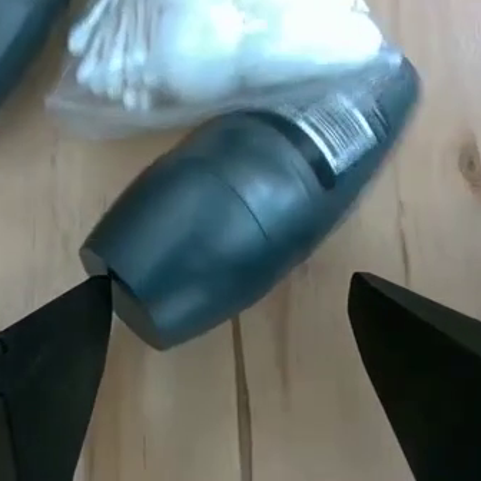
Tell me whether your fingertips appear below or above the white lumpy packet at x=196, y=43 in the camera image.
Below
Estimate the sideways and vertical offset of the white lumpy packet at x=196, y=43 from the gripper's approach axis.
Left by 1.0 centimetres and up by 5.6 centimetres
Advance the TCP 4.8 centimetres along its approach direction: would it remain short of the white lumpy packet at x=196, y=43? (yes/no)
No
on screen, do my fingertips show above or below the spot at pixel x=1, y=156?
Below
